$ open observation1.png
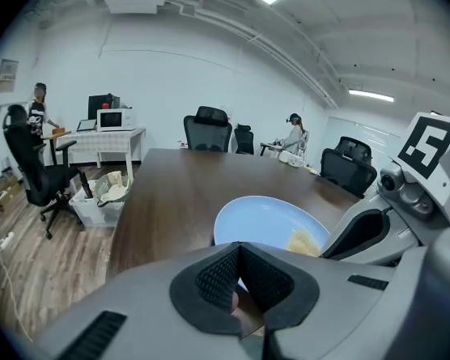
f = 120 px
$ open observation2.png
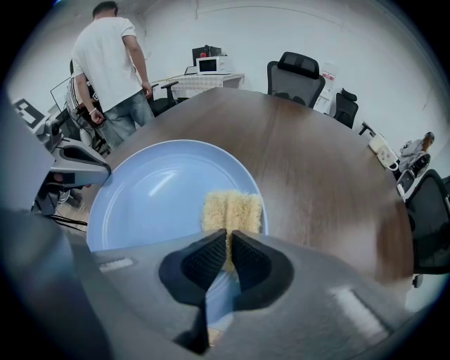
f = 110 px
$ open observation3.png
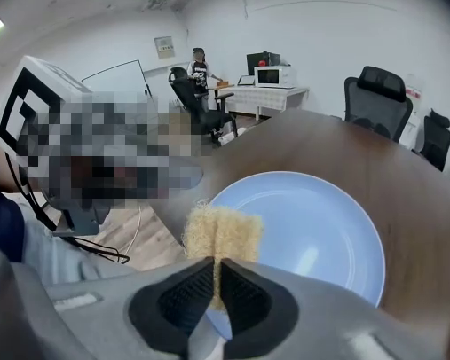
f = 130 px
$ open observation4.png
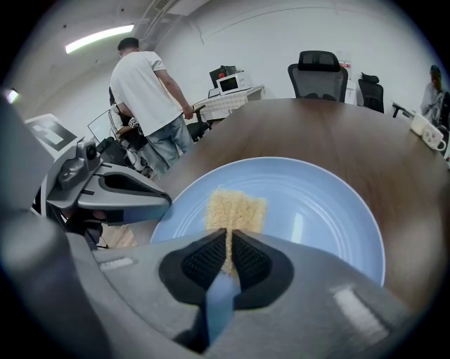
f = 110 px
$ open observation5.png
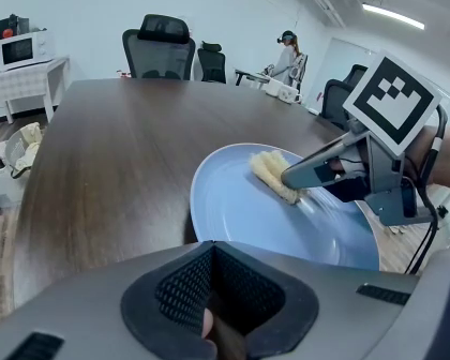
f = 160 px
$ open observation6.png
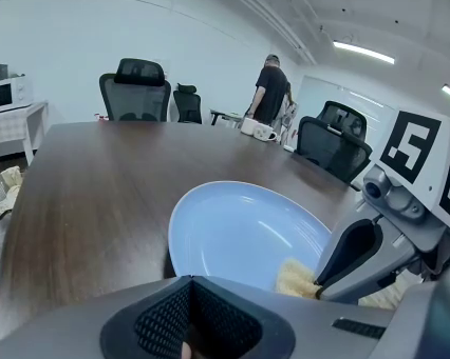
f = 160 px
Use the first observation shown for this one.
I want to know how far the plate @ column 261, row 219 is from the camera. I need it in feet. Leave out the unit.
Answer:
0.9
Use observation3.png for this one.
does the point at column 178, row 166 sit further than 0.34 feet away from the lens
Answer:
yes
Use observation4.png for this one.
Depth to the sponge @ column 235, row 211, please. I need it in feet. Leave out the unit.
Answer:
0.4
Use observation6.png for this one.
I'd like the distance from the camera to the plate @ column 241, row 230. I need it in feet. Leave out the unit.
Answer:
0.7
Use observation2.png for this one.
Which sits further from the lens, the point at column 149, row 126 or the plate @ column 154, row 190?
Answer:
point at column 149, row 126
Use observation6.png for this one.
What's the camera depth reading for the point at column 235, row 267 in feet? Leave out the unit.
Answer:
0.5
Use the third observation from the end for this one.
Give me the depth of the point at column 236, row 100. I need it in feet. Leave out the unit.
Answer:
4.7
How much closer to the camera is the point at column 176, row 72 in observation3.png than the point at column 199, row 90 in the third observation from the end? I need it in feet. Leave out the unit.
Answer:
4.3
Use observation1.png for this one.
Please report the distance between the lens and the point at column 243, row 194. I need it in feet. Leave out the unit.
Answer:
1.3
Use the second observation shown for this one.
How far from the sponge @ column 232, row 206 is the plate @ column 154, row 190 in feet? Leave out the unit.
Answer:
0.4
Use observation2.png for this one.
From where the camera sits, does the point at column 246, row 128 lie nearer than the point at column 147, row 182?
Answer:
no
